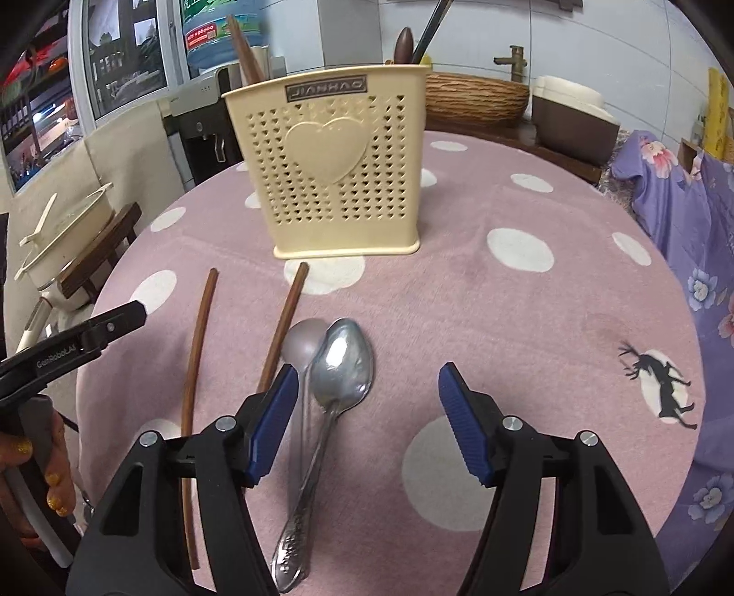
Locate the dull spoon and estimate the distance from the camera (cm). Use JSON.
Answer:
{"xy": [304, 342], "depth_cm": 18.0}

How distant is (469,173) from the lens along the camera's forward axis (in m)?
0.364

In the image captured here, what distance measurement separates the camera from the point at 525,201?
30.5cm

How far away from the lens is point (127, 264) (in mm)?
282

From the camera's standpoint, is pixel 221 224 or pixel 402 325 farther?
pixel 221 224

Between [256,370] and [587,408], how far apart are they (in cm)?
21.7

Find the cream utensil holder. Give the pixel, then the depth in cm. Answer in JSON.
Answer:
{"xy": [340, 165], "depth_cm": 18.3}

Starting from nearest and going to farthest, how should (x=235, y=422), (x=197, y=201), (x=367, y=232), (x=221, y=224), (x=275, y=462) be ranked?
1. (x=235, y=422)
2. (x=275, y=462)
3. (x=367, y=232)
4. (x=221, y=224)
5. (x=197, y=201)

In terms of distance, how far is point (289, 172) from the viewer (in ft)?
0.629

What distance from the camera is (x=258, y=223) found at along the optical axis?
301 mm

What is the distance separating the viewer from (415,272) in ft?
0.734

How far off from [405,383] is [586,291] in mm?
183

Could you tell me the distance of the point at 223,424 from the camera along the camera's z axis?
7.2cm

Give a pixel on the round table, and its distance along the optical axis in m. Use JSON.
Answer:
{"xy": [528, 321], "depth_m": 0.181}

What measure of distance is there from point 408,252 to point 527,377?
141 millimetres

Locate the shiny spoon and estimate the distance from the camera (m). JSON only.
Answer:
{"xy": [342, 362], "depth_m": 0.154}

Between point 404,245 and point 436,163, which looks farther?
point 436,163

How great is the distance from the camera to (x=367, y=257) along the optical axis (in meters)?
0.241

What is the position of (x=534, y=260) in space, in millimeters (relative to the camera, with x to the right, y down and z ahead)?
(153, -33, 226)

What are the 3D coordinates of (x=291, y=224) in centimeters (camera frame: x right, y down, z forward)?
(-6.4, -6.0, 22.5)

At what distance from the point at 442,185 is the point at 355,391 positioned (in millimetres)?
287
